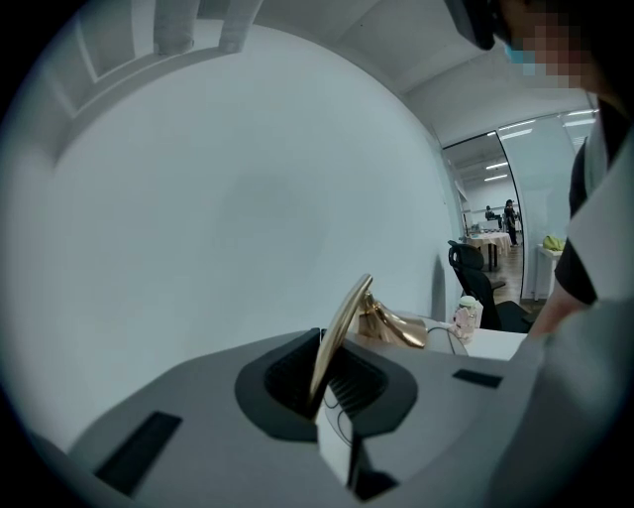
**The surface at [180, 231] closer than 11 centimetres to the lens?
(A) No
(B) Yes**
A

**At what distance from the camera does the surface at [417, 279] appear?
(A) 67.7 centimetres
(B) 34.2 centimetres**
A

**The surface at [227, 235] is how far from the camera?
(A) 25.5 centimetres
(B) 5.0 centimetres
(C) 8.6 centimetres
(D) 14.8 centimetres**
A

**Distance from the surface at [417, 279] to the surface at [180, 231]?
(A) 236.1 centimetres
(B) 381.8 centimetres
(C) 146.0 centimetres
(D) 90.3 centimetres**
D

